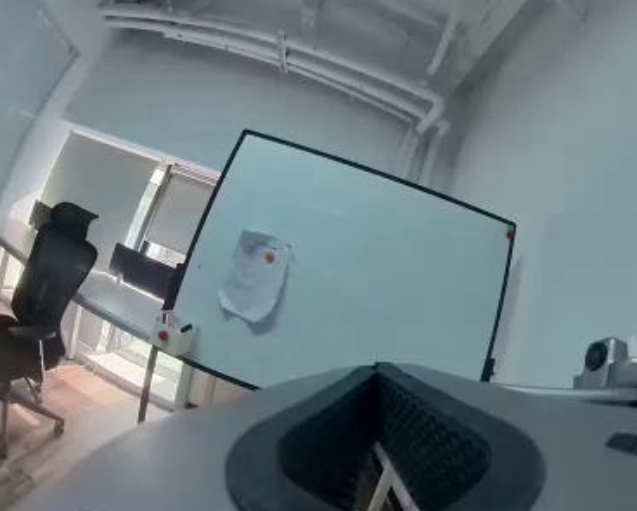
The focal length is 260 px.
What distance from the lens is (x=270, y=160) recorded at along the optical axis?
0.962 m

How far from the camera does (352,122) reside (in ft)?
6.561

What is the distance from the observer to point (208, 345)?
890mm

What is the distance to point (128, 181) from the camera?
6.769 ft

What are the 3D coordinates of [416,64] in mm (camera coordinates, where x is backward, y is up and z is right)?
(-1878, 1715, 813)

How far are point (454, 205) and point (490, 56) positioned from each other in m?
1.998

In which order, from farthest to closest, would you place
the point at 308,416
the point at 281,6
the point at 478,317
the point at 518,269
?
1. the point at 281,6
2. the point at 518,269
3. the point at 478,317
4. the point at 308,416

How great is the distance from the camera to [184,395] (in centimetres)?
119.6

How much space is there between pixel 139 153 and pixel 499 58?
3265 millimetres

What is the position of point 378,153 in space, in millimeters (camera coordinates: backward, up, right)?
(-1973, 831, 466)

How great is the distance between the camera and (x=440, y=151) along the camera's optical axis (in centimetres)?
201.4

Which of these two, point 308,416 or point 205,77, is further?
point 205,77

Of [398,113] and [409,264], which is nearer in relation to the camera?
[409,264]

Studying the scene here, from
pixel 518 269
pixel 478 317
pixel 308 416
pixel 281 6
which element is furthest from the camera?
pixel 281 6

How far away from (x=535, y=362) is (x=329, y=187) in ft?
3.302

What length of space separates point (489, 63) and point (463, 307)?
235.0cm

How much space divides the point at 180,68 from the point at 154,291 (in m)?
1.976

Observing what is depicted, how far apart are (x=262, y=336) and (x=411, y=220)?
26.20 inches

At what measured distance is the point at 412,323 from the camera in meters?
0.858

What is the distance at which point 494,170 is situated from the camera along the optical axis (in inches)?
52.78

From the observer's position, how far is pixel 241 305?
0.900 metres

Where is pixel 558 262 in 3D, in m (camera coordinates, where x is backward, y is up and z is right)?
(-0.734, -0.041, 0.895)

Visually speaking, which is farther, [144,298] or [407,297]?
[144,298]
